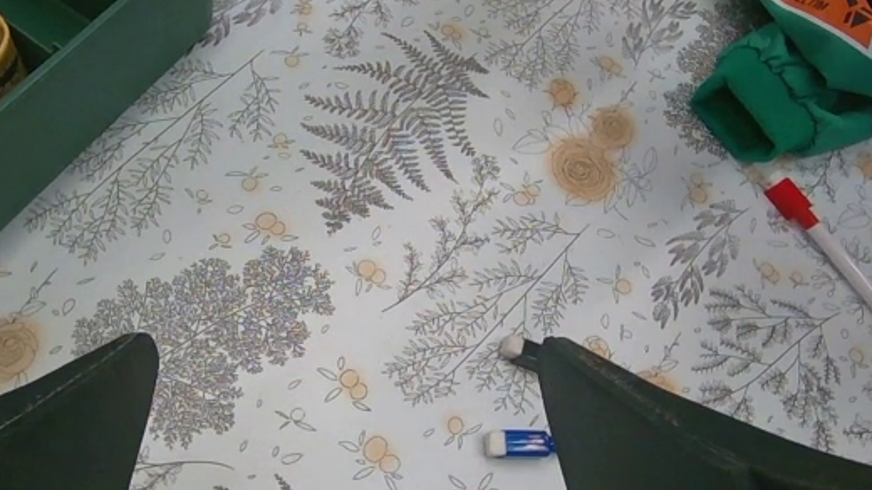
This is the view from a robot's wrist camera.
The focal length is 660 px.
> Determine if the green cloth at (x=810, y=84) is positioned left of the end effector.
no
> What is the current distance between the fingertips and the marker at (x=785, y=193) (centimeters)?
around 38.1 centimeters
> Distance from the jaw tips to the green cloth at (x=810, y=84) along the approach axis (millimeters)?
around 272 millimeters
